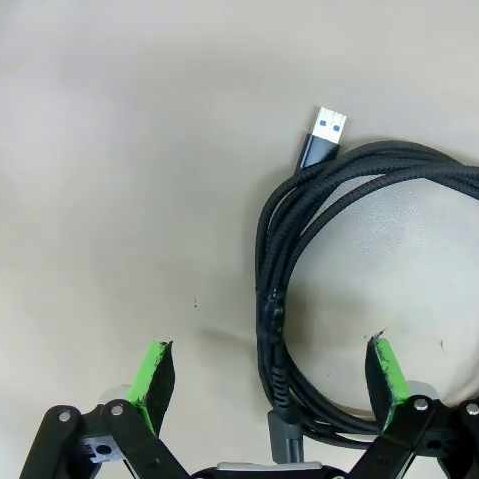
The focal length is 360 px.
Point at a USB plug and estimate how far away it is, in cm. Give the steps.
Position in the image: (321, 141)
Endpoints: (306, 137), (337, 147)
Size in pixels = √((337 - 306)² + (147 - 137)²) = 33 px
True size ≈ 1.3 cm
Depth = focal length × true size / size in pixels = 360 × 1.3 / 33 = 14.2 cm
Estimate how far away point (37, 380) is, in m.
0.184
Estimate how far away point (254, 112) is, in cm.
14.3
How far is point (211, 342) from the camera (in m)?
0.172
